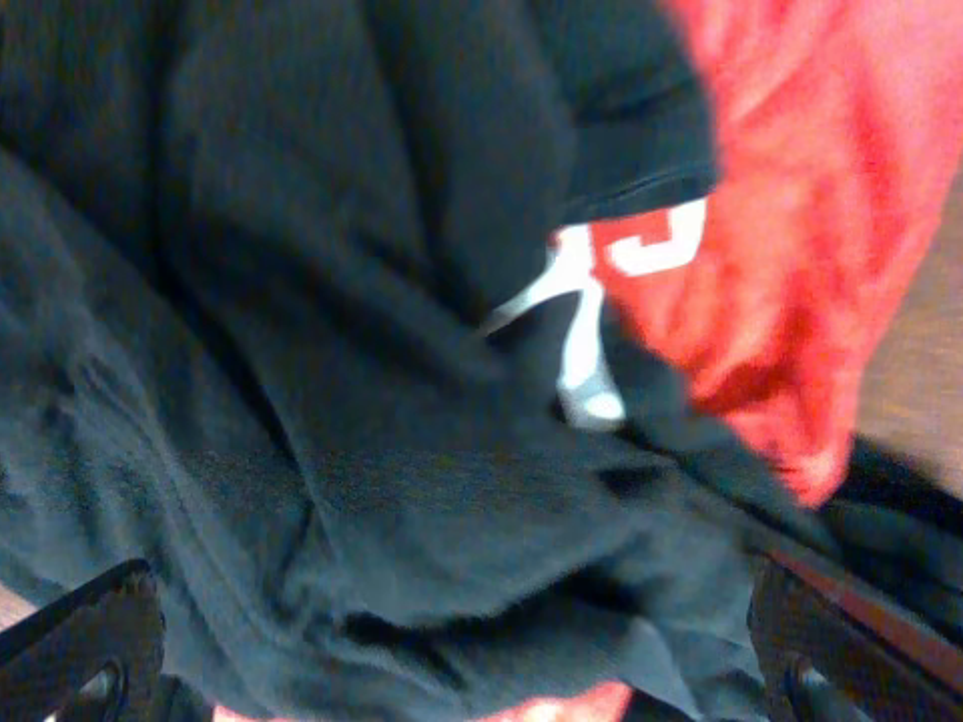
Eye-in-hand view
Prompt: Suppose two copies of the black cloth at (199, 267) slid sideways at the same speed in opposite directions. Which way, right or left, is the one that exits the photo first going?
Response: left

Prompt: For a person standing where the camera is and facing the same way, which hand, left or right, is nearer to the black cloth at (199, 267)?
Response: left

